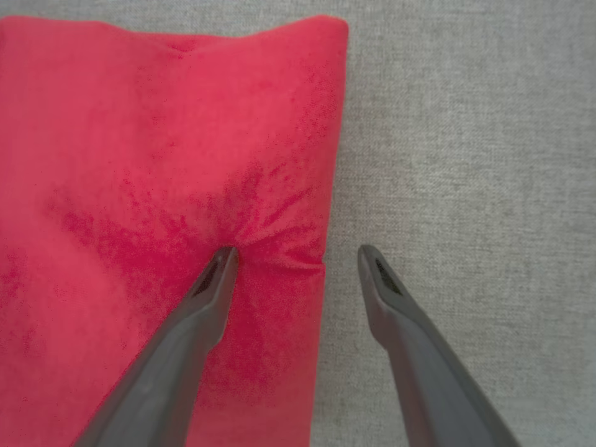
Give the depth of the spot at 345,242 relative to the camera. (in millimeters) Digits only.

116

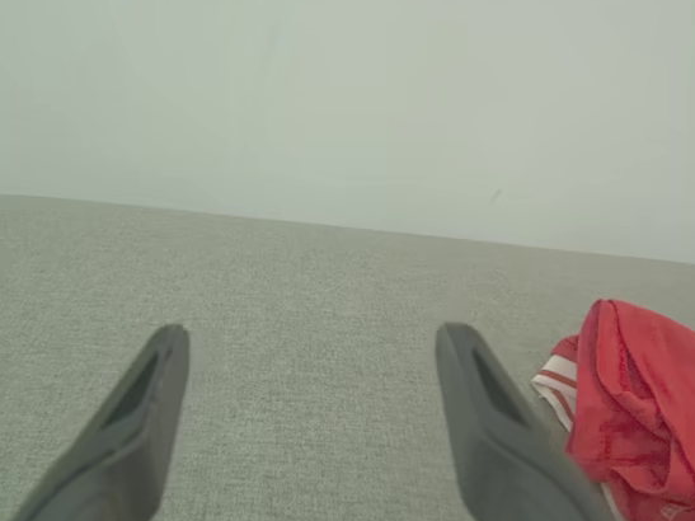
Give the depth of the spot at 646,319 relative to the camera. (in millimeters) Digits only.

292

